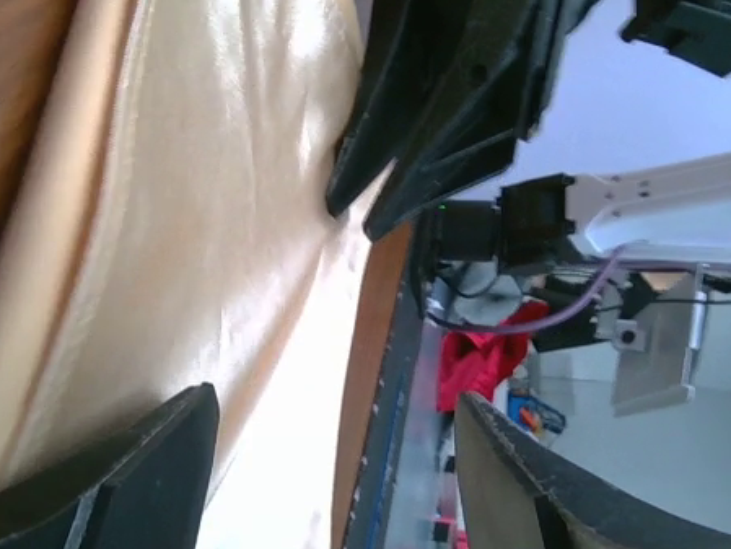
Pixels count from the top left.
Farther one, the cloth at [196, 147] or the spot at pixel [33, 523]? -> the cloth at [196, 147]
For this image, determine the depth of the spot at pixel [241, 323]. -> approximately 19.5 cm
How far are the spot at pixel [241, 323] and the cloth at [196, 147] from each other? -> approximately 5.8 cm
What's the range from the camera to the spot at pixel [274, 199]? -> approximately 21.9 cm
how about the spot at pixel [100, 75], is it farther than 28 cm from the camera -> no
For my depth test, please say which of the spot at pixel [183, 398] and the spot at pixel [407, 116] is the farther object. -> the spot at pixel [407, 116]
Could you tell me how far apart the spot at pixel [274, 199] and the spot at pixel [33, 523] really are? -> approximately 15.8 cm
